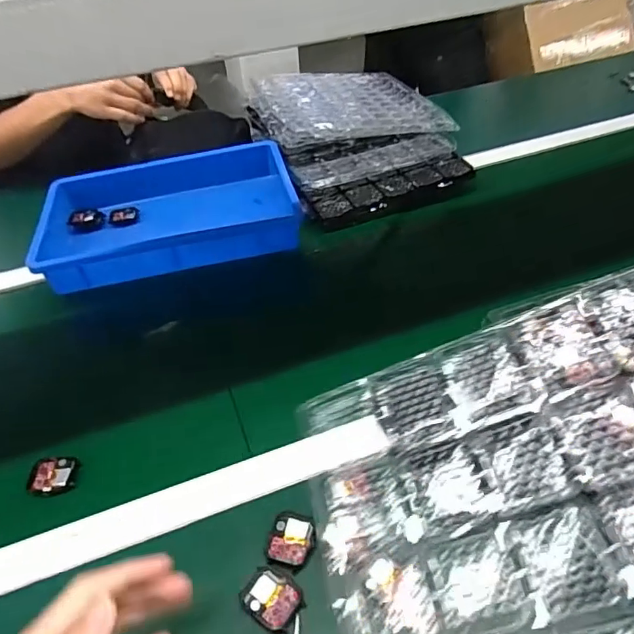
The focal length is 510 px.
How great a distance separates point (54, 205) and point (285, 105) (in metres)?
0.419

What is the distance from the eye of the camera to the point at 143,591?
1.072 feet

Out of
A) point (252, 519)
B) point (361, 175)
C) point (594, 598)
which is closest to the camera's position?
point (594, 598)

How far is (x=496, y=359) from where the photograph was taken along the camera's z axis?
338 mm

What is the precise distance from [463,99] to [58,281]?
1.213 meters

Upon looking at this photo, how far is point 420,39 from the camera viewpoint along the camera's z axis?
143.3cm

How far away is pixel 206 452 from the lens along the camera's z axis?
60.7 cm

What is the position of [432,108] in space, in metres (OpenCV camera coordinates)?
(0.204, -0.367, 0.892)

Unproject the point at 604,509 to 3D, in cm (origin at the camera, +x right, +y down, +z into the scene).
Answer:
(16.2, 10.9, 28.5)

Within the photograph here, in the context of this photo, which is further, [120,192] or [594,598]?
[120,192]

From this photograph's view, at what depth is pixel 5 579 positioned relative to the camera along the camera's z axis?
0.421m

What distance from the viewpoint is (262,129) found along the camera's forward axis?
3.022 ft

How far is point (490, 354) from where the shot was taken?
1.117 ft

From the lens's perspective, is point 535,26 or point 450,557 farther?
point 535,26

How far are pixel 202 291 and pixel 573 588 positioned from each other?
2.566 ft

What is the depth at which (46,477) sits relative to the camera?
1.637 feet

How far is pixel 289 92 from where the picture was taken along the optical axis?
917mm

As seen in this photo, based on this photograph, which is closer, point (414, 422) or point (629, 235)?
point (414, 422)

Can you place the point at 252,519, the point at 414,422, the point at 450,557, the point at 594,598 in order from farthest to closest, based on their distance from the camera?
the point at 252,519 → the point at 414,422 → the point at 450,557 → the point at 594,598

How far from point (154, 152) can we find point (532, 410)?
29.44 inches

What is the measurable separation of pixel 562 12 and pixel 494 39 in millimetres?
193

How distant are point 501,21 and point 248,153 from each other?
3.605 feet

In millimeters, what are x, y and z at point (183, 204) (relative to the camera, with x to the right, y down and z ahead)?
(-223, -188, 847)
